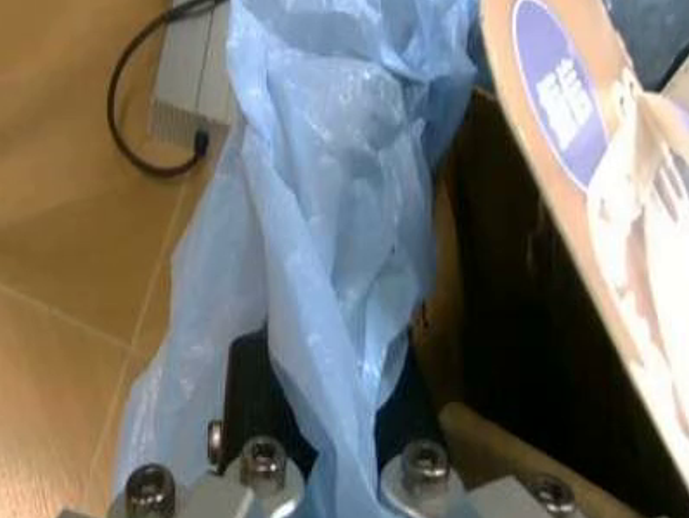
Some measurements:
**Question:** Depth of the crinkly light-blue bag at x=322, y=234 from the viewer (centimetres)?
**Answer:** 9.6 centimetres.

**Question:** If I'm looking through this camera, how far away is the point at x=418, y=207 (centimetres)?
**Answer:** 10.8 centimetres or so.

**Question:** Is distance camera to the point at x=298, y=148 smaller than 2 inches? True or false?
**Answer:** False.

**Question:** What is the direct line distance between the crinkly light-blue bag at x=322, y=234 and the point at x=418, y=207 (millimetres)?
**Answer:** Roughly 21 millimetres in a straight line.

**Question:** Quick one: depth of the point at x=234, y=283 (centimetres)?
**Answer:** 11.3 centimetres from the camera.

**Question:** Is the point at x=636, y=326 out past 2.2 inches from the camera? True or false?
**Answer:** True.

